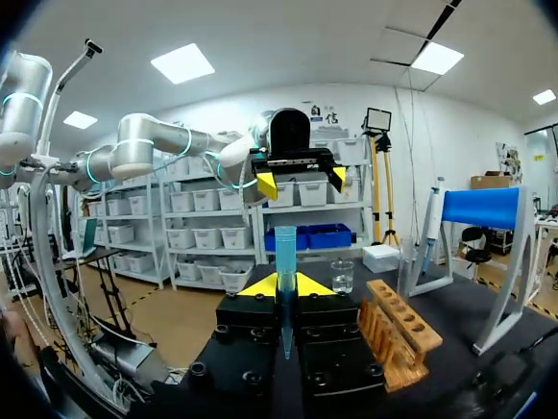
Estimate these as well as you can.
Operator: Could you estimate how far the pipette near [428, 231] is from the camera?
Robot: 36.4 cm
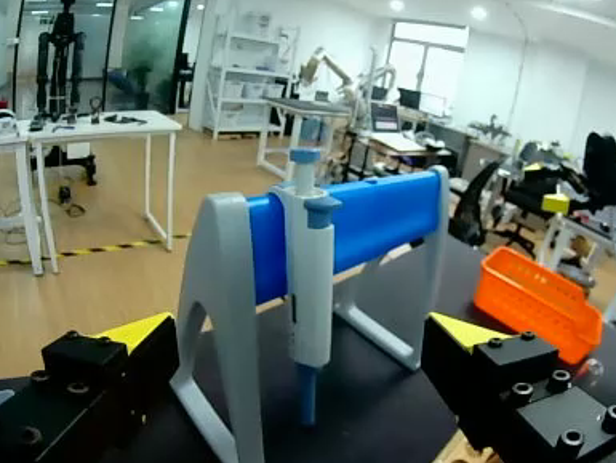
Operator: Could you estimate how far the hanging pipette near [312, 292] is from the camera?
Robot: 20.8 cm
